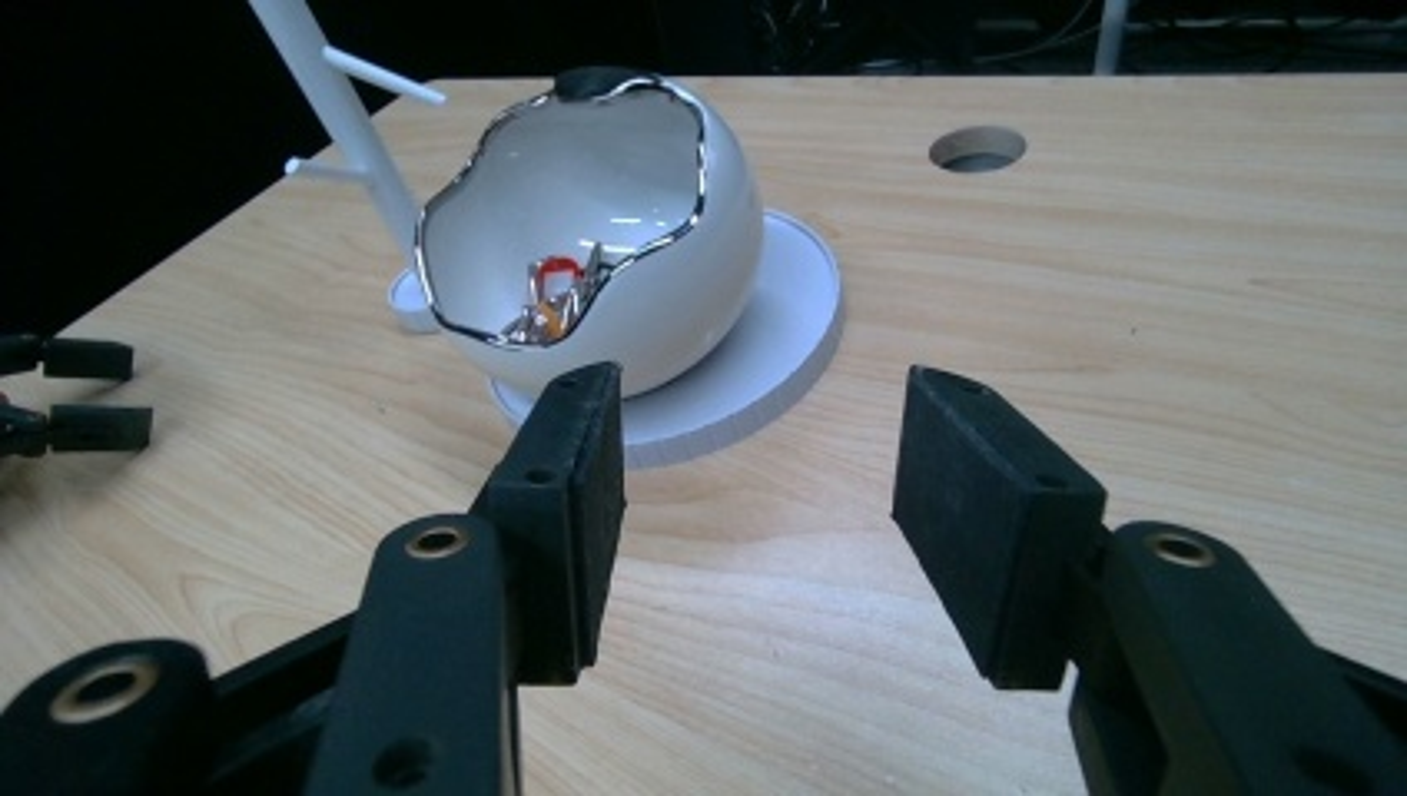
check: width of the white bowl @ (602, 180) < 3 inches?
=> no
